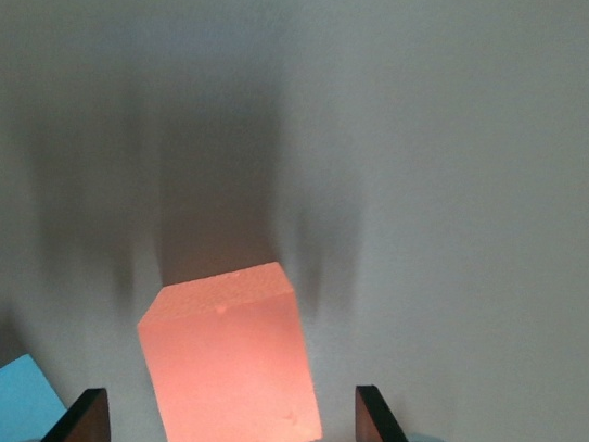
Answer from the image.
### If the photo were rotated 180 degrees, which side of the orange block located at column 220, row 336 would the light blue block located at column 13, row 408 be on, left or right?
Right.

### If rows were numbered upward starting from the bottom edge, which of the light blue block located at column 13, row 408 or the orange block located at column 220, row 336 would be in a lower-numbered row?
The light blue block.

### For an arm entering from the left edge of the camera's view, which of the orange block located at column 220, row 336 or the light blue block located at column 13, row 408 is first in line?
The light blue block.

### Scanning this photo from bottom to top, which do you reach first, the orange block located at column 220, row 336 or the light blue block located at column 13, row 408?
The light blue block.

